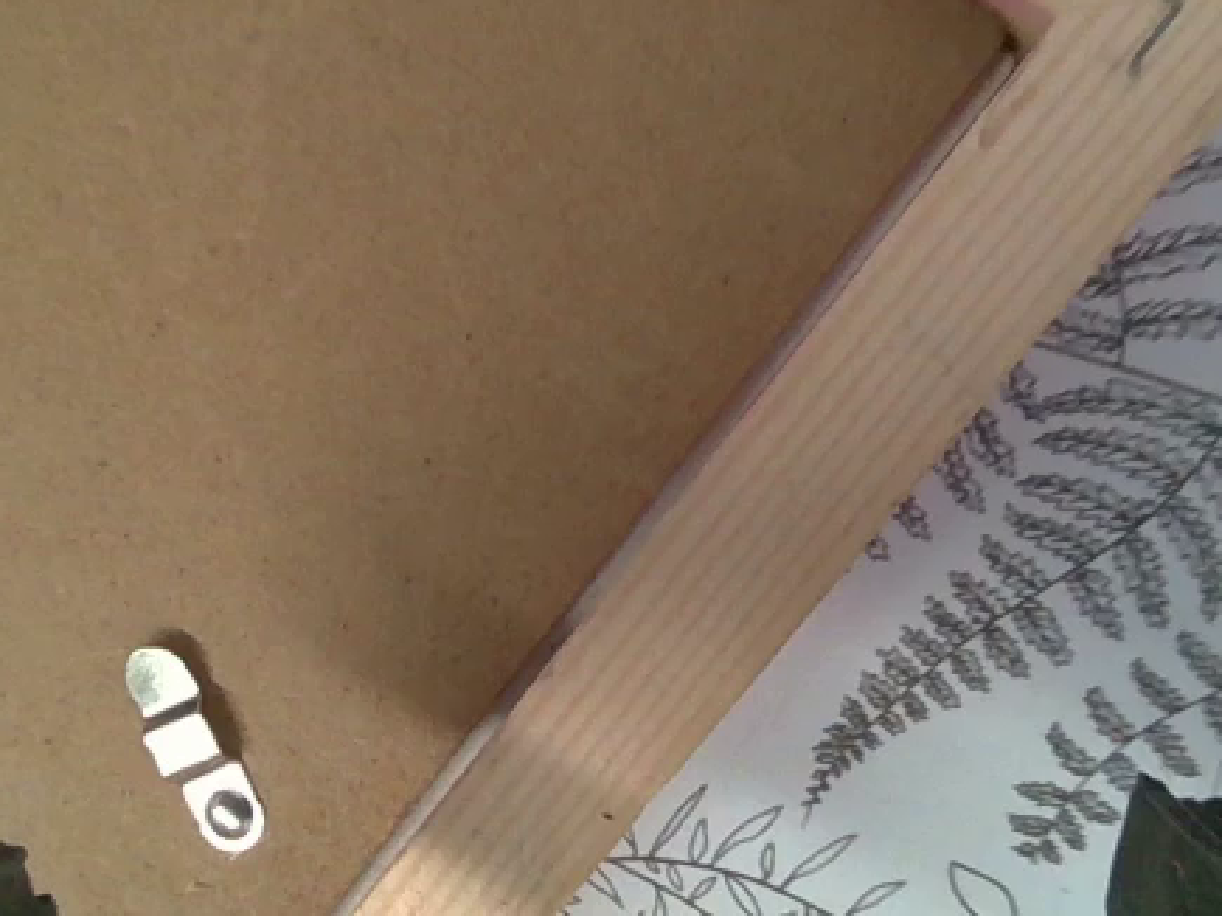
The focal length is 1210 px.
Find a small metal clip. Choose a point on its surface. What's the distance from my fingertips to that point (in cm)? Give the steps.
Where the fingertips would meet: at (580, 906), depth ≈ 9.5 cm
Small metal clip: at (167, 689), depth ≈ 13.3 cm
Ahead = object depth - fingertip depth = 13.3 - 9.5 = 3.8 cm
Right of the fingertips ≈ -4.5 cm
Down from the fingertips ≈ -1.0 cm
Distance = sqrt(ahead^2 + right^2 + down^2) = sqrt(3.8^2 + (-4.5)^2 + (-1.0)^2) = 6.0 cm
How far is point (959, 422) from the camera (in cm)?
10.8
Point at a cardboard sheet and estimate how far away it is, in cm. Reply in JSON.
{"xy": [108, 214], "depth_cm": 12.8}
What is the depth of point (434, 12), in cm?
12.0
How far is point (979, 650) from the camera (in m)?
0.12
